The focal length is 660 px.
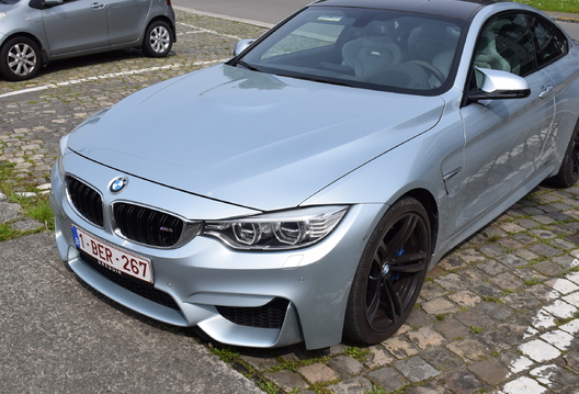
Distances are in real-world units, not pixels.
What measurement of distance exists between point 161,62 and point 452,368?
8.55 metres

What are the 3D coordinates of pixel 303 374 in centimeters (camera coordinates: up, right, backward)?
(-82, 6, -305)

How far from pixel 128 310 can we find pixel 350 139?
1474 mm

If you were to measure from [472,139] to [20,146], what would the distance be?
14.4ft

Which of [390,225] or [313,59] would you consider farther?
[313,59]

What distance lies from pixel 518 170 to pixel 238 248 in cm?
236

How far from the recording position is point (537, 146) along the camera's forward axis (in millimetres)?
4554

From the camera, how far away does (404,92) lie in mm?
3721

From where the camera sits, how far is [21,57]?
9.08 m

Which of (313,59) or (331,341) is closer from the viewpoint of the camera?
(331,341)

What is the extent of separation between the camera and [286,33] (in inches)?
185

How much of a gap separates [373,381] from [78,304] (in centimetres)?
163

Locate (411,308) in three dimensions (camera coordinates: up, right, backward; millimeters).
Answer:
(-587, 642, -3472)

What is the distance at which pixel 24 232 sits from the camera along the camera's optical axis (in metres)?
4.37

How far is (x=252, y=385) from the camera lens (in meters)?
2.91

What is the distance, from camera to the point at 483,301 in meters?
3.77

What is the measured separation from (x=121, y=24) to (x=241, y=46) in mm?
6102

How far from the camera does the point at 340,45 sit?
13.9 feet

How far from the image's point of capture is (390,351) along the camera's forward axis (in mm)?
3257

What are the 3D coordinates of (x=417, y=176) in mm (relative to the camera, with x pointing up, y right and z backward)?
(100, 613, -3162)

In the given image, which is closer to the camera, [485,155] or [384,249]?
[384,249]
